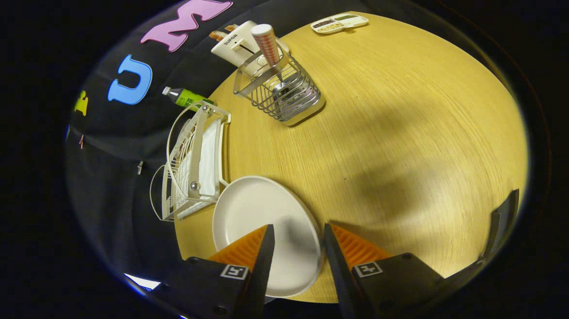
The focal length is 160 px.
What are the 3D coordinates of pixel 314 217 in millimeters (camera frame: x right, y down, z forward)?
(30, 69, 154)

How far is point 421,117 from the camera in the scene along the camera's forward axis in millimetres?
109

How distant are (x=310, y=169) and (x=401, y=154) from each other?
9.9 cm

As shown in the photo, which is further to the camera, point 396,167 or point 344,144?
point 344,144

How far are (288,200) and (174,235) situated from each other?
892mm

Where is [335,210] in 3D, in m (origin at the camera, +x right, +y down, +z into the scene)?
(0.049, 0.057, 0.142)

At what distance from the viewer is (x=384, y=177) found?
12.2 centimetres

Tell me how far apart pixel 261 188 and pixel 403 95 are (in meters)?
0.219

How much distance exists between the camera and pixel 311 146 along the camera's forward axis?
0.185 metres

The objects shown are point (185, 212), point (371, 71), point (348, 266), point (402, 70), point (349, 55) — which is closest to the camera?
point (348, 266)

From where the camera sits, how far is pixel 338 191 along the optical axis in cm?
14.6

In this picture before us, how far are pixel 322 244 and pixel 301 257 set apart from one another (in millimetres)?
38

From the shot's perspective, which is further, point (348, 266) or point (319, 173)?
point (319, 173)

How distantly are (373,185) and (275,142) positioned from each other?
0.149 meters

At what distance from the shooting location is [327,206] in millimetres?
149

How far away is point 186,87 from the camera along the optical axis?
580 millimetres

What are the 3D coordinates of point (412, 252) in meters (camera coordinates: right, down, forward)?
(0.107, 0.092, 0.078)

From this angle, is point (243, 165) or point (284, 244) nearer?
point (284, 244)

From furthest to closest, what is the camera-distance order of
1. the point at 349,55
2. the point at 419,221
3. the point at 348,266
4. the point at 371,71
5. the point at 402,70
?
the point at 349,55 → the point at 371,71 → the point at 402,70 → the point at 419,221 → the point at 348,266

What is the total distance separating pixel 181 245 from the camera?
46.6 centimetres

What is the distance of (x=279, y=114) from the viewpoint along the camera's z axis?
196 mm

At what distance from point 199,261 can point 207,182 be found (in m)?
0.294

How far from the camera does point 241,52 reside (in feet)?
0.861
